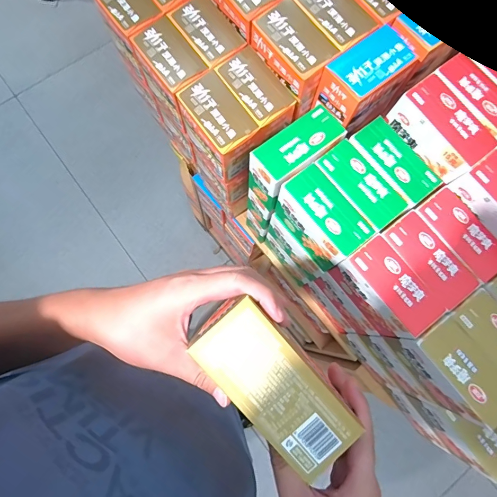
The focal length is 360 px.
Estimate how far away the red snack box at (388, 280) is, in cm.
54.4
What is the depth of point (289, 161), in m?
0.541
